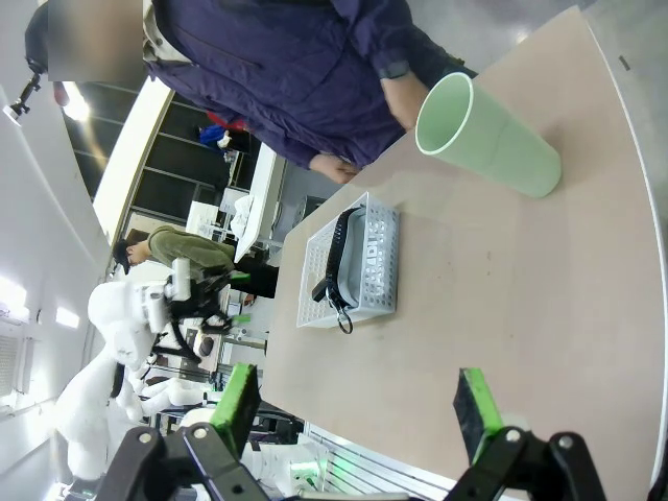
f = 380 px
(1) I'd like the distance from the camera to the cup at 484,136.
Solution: 30 cm or so.
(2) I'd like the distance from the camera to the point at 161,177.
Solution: 497 cm or so.
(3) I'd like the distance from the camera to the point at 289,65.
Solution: 62 cm or so.
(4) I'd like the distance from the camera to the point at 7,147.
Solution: 209 cm or so.
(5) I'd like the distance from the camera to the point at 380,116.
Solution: 71 cm or so.
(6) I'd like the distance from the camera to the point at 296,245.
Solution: 113 cm or so.
